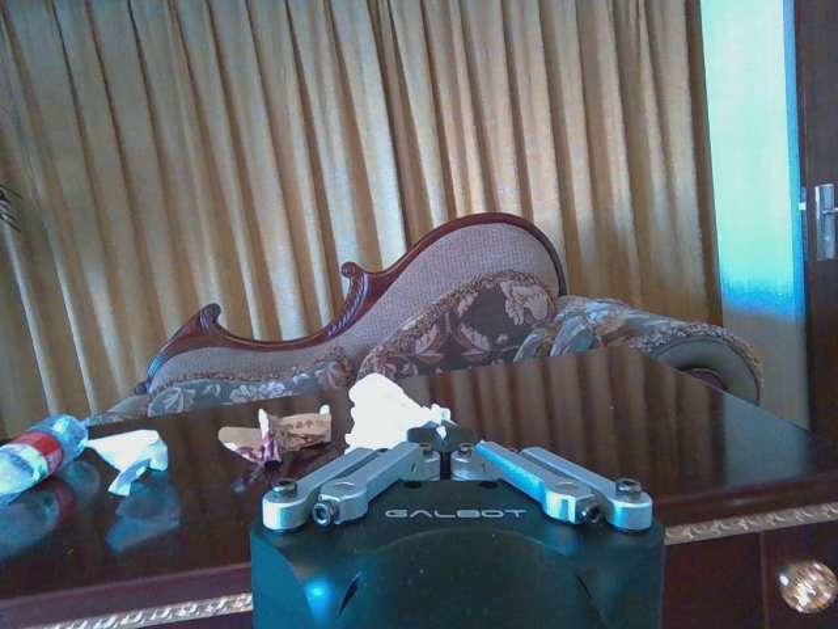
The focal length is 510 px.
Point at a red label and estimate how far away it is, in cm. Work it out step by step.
Position in the image: (36, 439)
Opposite edges: (27, 432), (60, 464)
Apparent size = √((60 - 27)² + (464 - 432)²) = 46 px
Real size ≈ 5.3 cm
Distance from the camera = focal length · real size / apparent size = 510 · 5.3 / 46 = 58.8 cm
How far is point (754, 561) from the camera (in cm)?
40.4
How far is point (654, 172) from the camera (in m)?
2.523
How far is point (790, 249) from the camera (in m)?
1.731
